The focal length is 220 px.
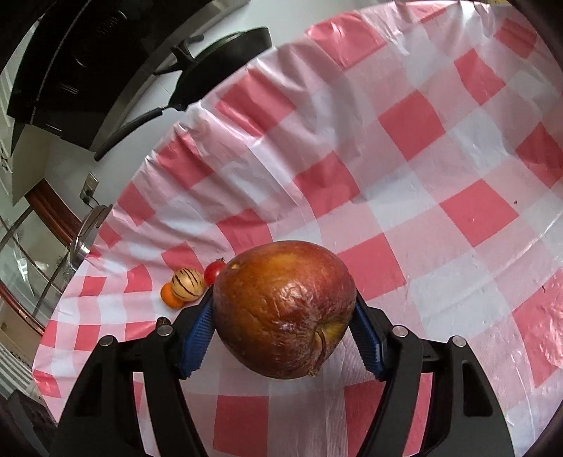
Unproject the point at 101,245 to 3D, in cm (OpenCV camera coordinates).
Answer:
(-33.6, 2.1, 29.8)

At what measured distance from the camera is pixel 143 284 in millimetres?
308

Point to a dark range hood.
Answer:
[70, 70]

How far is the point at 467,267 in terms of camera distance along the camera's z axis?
0.336 ft

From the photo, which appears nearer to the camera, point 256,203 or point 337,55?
point 337,55

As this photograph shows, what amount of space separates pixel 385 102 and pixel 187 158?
0.667 ft

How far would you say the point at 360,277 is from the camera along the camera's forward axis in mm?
155

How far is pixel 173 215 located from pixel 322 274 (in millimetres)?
229

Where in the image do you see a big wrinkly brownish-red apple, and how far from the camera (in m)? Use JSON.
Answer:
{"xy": [285, 313], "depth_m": 0.070}

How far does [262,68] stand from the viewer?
0.485 feet

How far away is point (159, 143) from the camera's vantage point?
0.622ft

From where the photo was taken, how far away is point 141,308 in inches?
11.08

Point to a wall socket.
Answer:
(89, 188)

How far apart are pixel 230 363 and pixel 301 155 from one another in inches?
8.21

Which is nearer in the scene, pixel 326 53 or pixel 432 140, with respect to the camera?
pixel 326 53

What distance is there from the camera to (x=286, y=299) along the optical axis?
7.2 centimetres

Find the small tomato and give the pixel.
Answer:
(213, 272)

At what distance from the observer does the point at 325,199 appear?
23.0 cm

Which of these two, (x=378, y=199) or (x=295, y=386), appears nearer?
(x=295, y=386)

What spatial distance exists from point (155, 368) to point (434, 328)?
13.7 cm

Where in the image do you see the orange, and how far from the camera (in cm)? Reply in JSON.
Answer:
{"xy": [169, 297], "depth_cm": 26.4}

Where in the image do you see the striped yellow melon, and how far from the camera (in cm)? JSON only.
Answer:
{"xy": [187, 284], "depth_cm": 25.1}

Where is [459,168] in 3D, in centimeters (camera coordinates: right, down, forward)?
(16.3, -6.0, 14.5)
